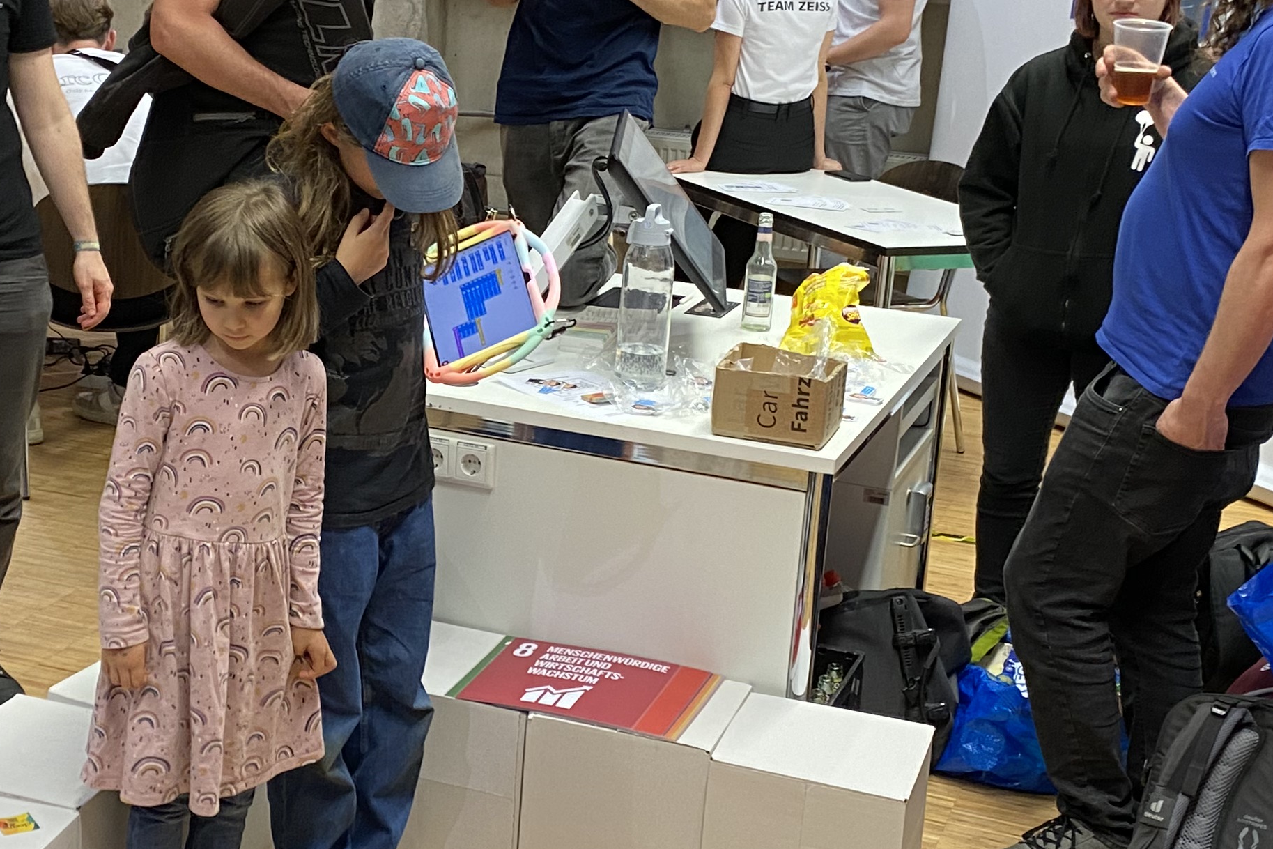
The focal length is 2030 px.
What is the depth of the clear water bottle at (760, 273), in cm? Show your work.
Edges: (767, 211), (755, 336)
Physical size ≈ 24.6 cm
Size in the image = sqrt((767 - 755)^2 + (336 - 211)^2) = 126 px
Distance from the camera = focal length * physical size / size in the image = 2030 * 24.6 / 126 = 396.3 cm
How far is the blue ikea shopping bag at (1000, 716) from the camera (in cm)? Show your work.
Edges: (1000, 637), (1000, 788)
Physical size ≈ 28.6 cm
Size in the image = 788 - 637 = 151 px
Distance from the camera = focal length * physical size / size in the image = 2030 * 28.6 / 151 = 384.5 cm
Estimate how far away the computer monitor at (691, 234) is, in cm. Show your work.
Edges: (614, 133), (731, 307)
Physical size ≈ 42.5 cm
Size in the image = sqrt((731 - 614)^2 + (307 - 133)^2) = 210 px
Distance from the camera = focal length * physical size / size in the image = 2030 * 42.5 / 210 = 410.8 cm
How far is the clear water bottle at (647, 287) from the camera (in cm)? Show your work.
Edges: (654, 204), (638, 391)
Physical size ≈ 33.0 cm
Size in the image = sqrt((654 - 638)^2 + (391 - 204)^2) = 188 px
Distance from the camera = focal length * physical size / size in the image = 2030 * 33.0 / 188 = 356.3 cm
